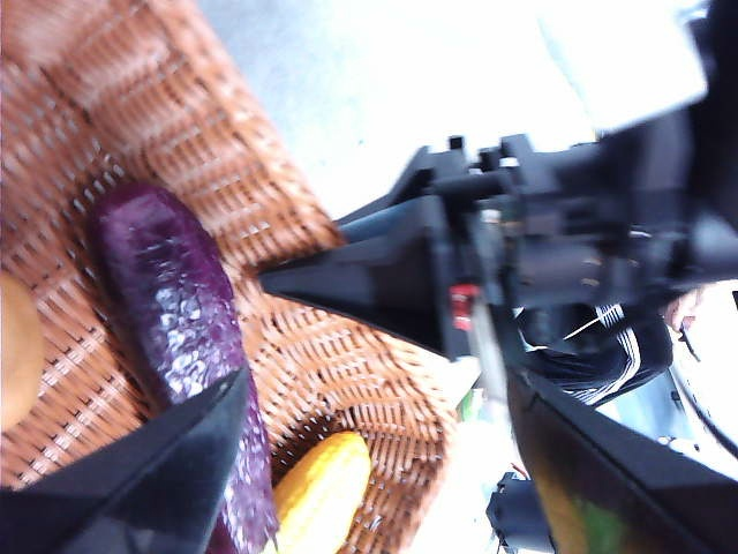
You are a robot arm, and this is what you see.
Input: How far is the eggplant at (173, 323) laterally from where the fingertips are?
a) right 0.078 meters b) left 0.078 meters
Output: b
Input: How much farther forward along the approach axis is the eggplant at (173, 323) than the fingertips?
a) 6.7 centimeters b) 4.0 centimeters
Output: a
